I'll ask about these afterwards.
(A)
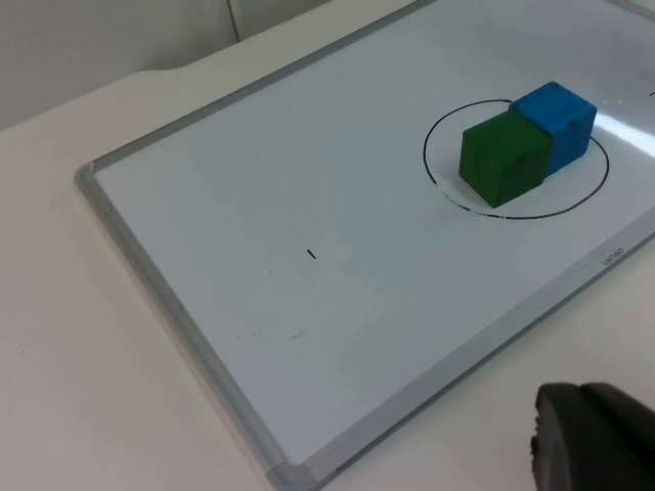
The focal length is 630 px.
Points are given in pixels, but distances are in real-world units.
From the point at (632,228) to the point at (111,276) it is 0.415 metres.
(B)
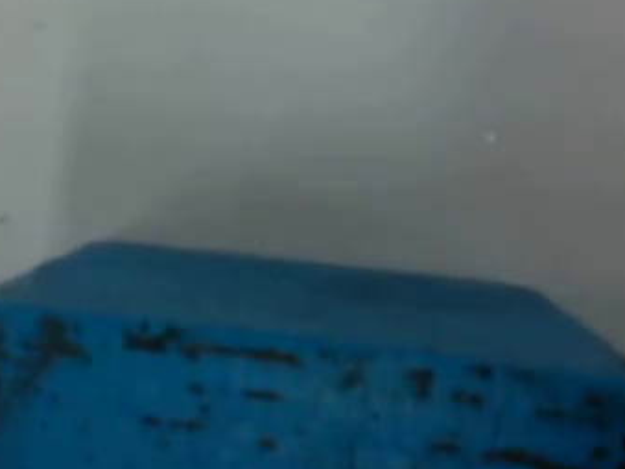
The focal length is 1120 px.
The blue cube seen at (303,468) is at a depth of 0.085 metres.
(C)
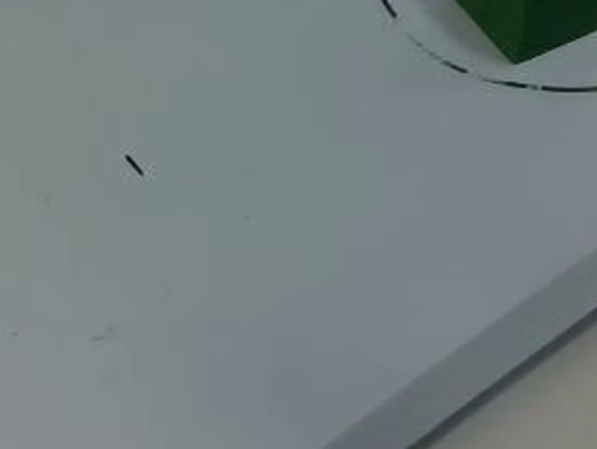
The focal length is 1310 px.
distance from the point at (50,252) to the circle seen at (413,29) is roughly 0.175 metres
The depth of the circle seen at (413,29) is 0.539 metres.
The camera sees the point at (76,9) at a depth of 0.557 metres.
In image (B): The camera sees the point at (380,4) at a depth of 0.126 metres.
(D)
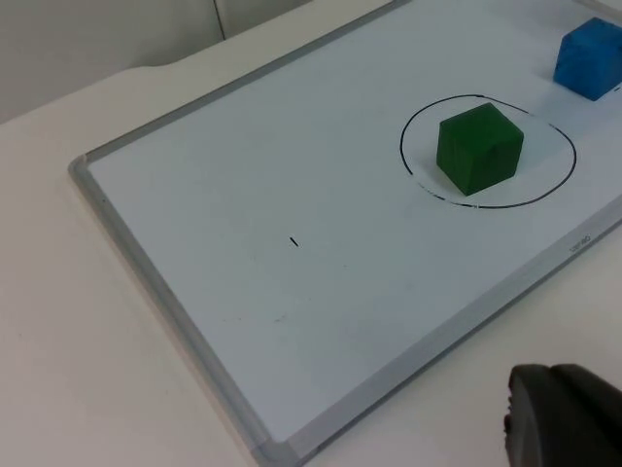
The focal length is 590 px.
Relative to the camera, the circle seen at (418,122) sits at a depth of 0.587 metres.
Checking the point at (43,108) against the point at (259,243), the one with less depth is the point at (259,243).
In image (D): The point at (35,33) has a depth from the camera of 0.639 metres.
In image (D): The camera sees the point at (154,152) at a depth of 0.605 metres.
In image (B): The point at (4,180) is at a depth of 0.128 metres.
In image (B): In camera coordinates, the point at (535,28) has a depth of 0.126 metres.
